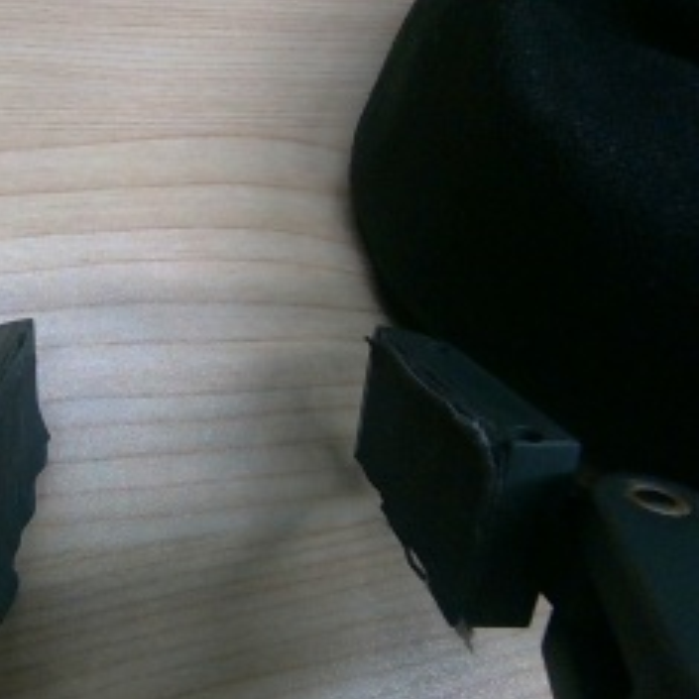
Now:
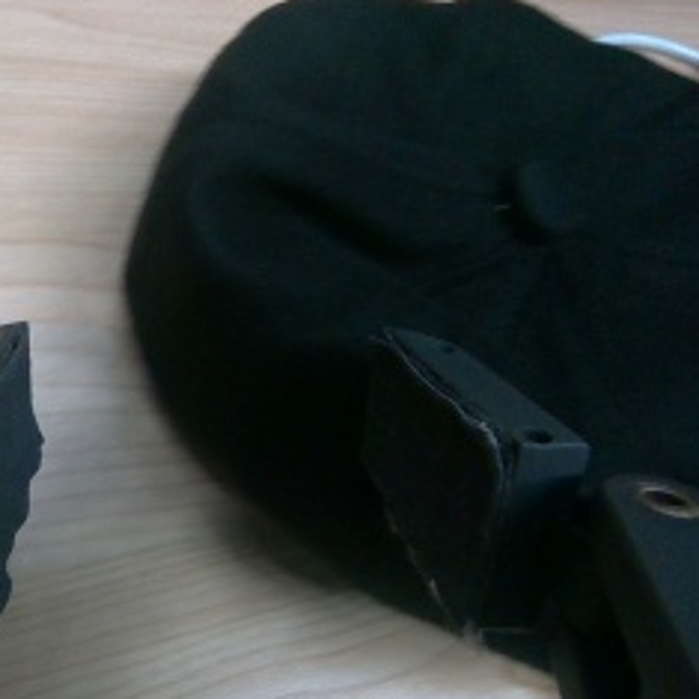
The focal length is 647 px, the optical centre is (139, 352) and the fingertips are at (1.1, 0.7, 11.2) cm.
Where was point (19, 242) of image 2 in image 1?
[211, 134]
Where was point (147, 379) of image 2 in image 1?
[374, 304]
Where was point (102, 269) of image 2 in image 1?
[313, 167]
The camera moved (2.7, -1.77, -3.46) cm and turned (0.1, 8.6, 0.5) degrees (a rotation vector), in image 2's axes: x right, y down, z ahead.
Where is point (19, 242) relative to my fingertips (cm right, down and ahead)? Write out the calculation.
Match in image 1: (211, 134)
Lens distortion: small
Without the rotation = (211, 134) rotated by (-0.1, -8.6, -0.5) degrees = (112, 136)
Parallax in y = 136 - 242 = -106 px
Pixels from centre = 136 - 352 = -216 px
Depth = (focal length * move down - pixels from centre * move ahead) / parallax = (647 * (-1.77) - (-216) * (-3.46)) / (-106) = (-1145.19 - 747.36) / (-106) = -1892.55 / (-106) = 17.9 cm
Right of the camera = (x - centre x) * depth / focal length = (19 - 139) * 17.9 / 647 = -3.3 cm
Down from the camera = (y - centre y) * depth / focal length = (242 - 352) * 17.9 / 647 = -3.0 cm
Offset = (right, down, depth) - fingertips = (-3.3, -3.0, 17.9) - (1.1, 0.7, 11.2) = (-4.4, -3.7, 6.7) cm
Between the fingers? no
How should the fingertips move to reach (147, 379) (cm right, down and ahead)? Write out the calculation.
Match in image 1: (374, 304)
Lens distortion: small
Without the rotation = (374, 304) rotated by (-0.1, -8.6, -0.5) degrees = (269, 306)
Parallax in x = 269 - 147 = 122 px
Pixels from centre = 269 - 139 = 130 px
Depth = (focal length * move right - pixels from centre * move ahead) / parallax = (647 * 2.7 - 130 * (-3.46)) / 122 = (1746.9 - (-449.8)) / 122 = 2196.7 / 122 = 18.0 cm
Right of the camera = (x - centre x) * depth / focal length = (147 - 139) * 18.0 / 647 = 0.2 cm
Down from the camera = (y - centre y) * depth / focal length = (379 - 352) * 18.0 / 647 = 0.8 cm
Offset = (right, down, depth) - fingertips = (0.2, 0.8, 18.0) - (1.1, 0.7, 11.2) = (-0.9, 0.1, 6.8) cm
Between the fingers? no
